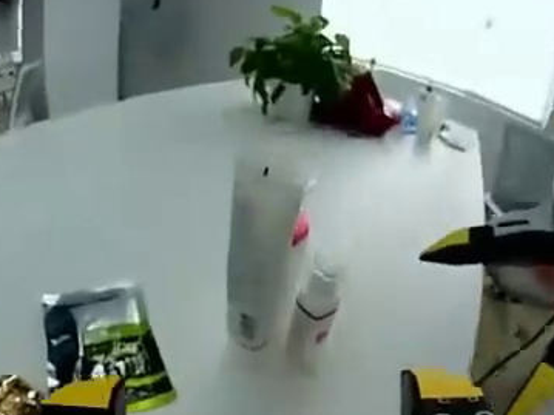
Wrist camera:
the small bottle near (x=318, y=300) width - 32 mm.
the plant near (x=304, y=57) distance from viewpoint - 809 mm.
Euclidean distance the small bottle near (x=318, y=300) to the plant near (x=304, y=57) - 777 mm.
